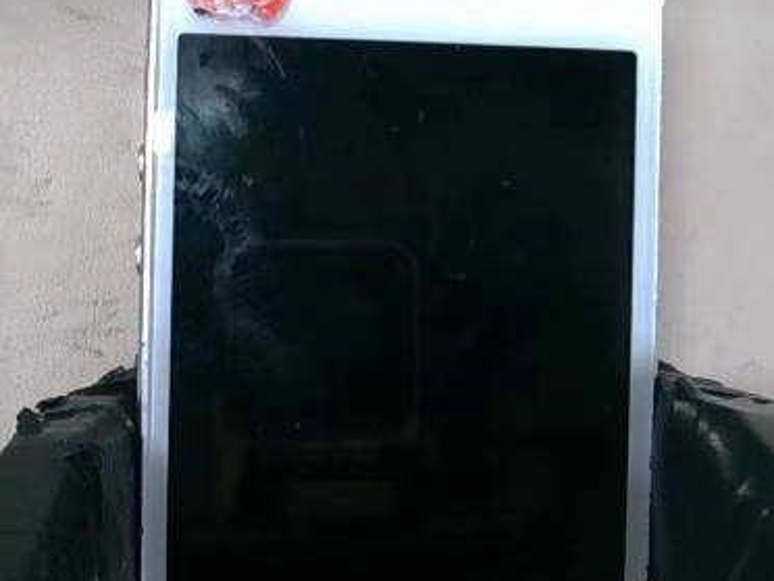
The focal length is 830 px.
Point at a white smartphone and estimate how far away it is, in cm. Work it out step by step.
Position in the image: (402, 130)
Opposite edges: (142, 362), (654, 374)
Apparent size = √((654 - 142)² + (374 - 362)²) = 512 px
Real size ≈ 5.6 cm
Distance = focal length × real size / apparent size = 830 × 5.6 / 512 = 9.1 cm
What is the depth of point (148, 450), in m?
0.088
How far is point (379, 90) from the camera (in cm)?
8.9
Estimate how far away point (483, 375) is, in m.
0.089
